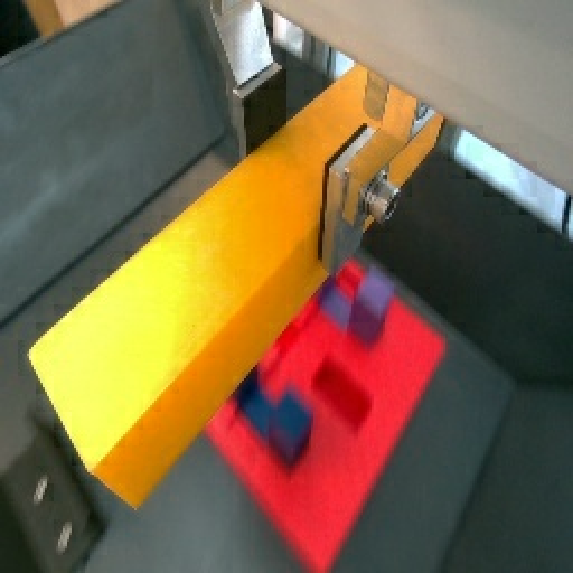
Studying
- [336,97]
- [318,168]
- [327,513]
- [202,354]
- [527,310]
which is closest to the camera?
[202,354]

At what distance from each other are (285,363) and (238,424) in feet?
0.236

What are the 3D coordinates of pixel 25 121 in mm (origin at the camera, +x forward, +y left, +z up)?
(472, 347, 168)

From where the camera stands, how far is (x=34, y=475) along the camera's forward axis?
380 mm

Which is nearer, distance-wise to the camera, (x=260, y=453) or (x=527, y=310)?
(x=260, y=453)

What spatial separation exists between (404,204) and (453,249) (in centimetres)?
7.2

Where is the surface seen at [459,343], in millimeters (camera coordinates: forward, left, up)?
(457, -237, -57)

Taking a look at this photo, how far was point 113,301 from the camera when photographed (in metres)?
0.122

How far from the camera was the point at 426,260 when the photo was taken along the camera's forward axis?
452mm

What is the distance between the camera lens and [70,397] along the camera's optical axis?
0.107 metres

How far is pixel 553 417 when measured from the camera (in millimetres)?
377

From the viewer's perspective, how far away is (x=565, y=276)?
13.69 inches

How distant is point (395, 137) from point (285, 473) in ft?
0.919

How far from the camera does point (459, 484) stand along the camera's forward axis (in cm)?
38.5

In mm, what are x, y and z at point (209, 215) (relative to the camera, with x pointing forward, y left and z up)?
(142, 29, 21)

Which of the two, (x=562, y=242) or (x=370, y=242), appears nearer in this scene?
(x=562, y=242)

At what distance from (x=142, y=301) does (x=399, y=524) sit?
35.5cm

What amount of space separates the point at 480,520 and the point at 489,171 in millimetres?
313

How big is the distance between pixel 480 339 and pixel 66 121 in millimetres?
610

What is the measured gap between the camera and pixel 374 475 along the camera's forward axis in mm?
336

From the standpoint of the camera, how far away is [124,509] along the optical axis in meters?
0.372

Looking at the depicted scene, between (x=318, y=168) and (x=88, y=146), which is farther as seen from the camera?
(x=88, y=146)

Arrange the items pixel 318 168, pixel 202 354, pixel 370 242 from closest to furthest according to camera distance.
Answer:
pixel 202 354 < pixel 318 168 < pixel 370 242
